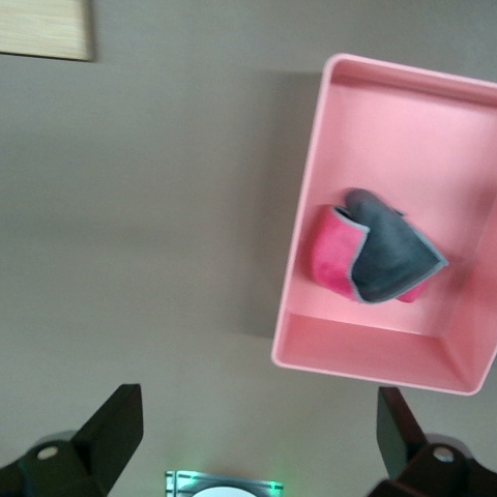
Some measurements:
> If I'm the end effector, what's the offset to the bin @ column 475, row 125 from my fingertips? Tell me briefly.
Approximately 22.0 cm right, 16.5 cm up and 29.9 cm forward.
